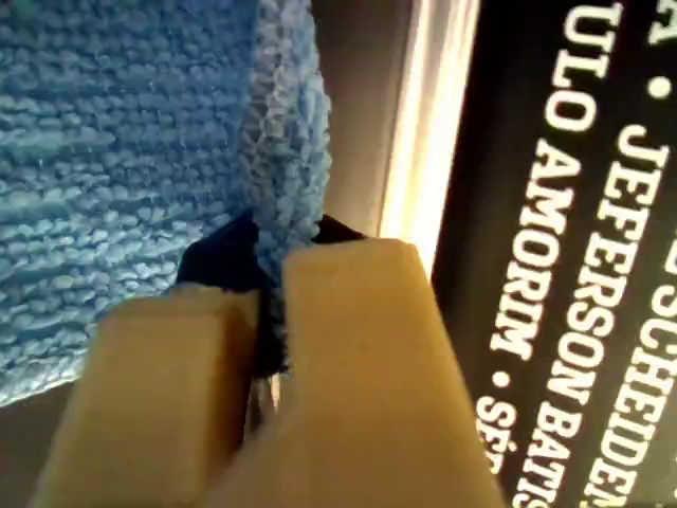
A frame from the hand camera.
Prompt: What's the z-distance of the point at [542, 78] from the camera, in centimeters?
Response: I'd say 32.0 cm.

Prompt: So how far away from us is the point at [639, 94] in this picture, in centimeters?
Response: Maybe 29.9 cm.

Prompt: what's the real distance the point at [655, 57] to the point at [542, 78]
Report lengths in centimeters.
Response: About 5.9 cm.

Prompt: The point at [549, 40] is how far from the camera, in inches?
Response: The point at [549, 40] sits about 12.3 in away.

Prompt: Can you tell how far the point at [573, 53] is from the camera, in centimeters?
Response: Maybe 30.8 cm.

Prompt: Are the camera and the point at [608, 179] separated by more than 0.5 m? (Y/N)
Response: N

